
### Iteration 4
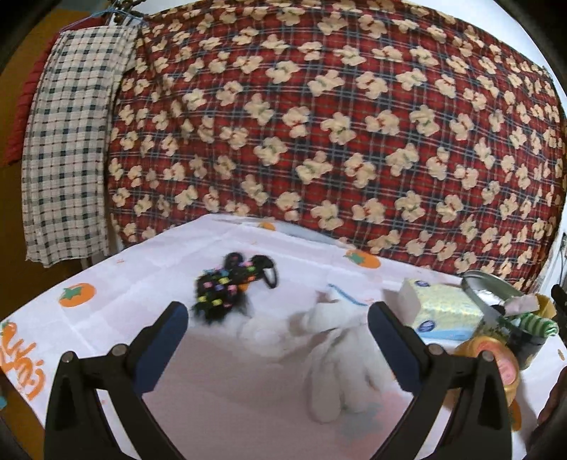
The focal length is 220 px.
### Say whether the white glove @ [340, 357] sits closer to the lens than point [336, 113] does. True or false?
True

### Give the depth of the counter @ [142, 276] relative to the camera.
~278 mm


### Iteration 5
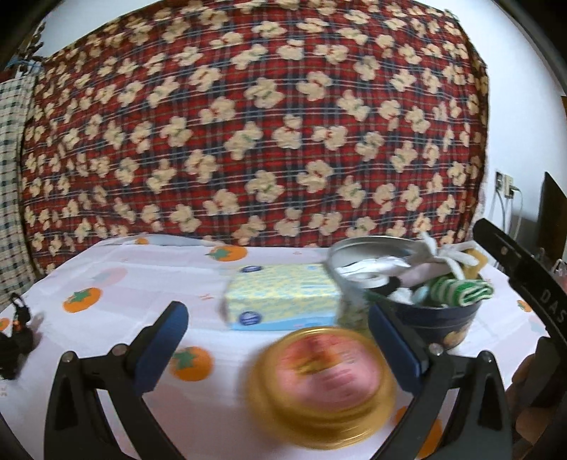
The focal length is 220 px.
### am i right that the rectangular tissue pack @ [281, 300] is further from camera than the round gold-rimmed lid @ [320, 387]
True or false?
True

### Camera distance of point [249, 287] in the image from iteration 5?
~242 mm

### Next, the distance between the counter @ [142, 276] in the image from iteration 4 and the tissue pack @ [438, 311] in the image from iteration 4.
~421 mm

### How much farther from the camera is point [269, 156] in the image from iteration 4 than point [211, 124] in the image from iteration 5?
83 mm

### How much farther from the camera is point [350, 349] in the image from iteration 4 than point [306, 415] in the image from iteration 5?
95 mm

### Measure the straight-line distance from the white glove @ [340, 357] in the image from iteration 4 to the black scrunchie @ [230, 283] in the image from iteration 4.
~146 mm

